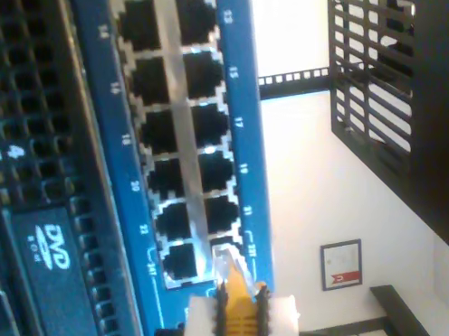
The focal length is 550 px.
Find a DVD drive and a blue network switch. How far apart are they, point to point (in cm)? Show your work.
DVD drive: pixel (43, 273), depth ≈ 14.8 cm
Blue network switch: pixel (243, 110), depth ≈ 15.2 cm
Gap across the image ≈ 6.9 cm
Depth gap = 15.2 − 14.8 = 0.4 cm
Distance = √(gap across the image² + depth gap²) = √(6.9² + 0.4²) = 6.9 cm
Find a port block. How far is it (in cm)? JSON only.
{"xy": [173, 187], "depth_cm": 15.8}
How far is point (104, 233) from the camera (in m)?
0.15
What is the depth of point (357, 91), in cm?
53.9
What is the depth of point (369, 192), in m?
4.88
